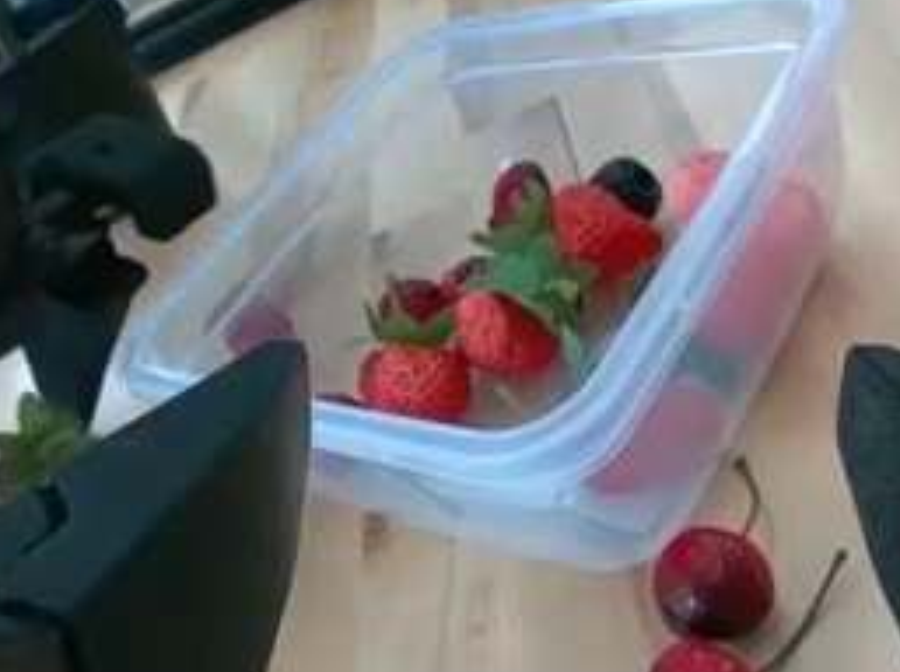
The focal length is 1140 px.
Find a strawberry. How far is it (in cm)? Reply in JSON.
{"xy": [509, 344], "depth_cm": 30.7}
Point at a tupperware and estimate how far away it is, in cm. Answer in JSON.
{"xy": [656, 78], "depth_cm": 34.6}
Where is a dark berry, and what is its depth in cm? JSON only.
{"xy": [625, 180], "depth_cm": 33.5}
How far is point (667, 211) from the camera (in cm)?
34.0
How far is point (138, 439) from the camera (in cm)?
8.1
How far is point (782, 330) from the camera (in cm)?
29.1
